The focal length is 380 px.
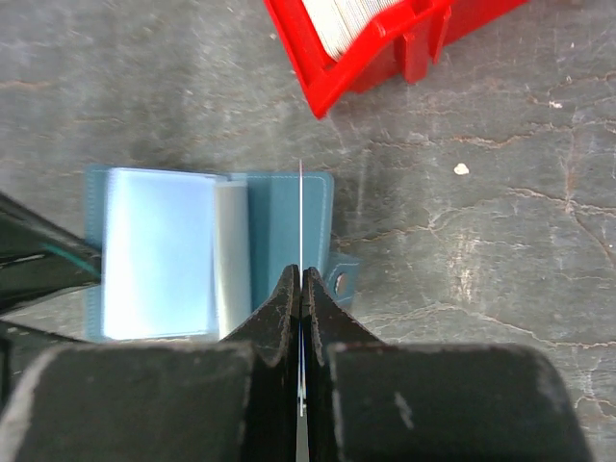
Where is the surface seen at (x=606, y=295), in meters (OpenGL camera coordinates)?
(0.155, -0.033, -0.192)

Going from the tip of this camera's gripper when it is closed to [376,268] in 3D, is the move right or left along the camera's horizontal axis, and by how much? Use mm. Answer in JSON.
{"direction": "right", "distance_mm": 43}

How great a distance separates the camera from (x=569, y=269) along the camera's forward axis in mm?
196

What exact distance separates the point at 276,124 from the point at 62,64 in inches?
6.64

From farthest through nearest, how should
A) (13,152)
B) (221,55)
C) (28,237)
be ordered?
(13,152)
(221,55)
(28,237)

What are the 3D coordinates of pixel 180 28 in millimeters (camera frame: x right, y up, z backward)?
(-81, 132, -242)

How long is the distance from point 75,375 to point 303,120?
0.688ft

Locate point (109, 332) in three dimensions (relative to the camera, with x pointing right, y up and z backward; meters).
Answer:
(-0.107, -0.054, -0.203)

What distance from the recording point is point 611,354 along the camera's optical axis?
7.60 inches

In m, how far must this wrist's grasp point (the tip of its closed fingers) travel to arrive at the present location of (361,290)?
0.083

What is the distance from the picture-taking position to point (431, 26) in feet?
0.475

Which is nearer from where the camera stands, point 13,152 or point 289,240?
point 289,240

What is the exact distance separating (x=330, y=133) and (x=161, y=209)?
0.105 m

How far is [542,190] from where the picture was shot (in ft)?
0.646

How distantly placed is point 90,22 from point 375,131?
21.2cm

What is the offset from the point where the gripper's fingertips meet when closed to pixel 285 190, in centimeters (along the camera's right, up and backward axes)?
(-0.9, 4.0, -5.0)

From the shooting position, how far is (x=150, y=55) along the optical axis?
248mm

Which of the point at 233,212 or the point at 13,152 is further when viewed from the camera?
the point at 13,152

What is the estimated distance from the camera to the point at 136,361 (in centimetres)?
3.3

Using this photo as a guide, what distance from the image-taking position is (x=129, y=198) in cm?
19.7

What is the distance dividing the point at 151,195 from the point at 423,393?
194mm

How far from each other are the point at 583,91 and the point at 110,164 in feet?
0.943

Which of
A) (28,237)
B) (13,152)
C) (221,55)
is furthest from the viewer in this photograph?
(13,152)

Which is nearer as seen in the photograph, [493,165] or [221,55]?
[493,165]

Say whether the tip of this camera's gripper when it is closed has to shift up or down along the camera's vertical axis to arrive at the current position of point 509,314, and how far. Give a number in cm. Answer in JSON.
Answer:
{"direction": "down", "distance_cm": 2.7}

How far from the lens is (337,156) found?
0.728 feet

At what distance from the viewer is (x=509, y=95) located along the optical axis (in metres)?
0.198
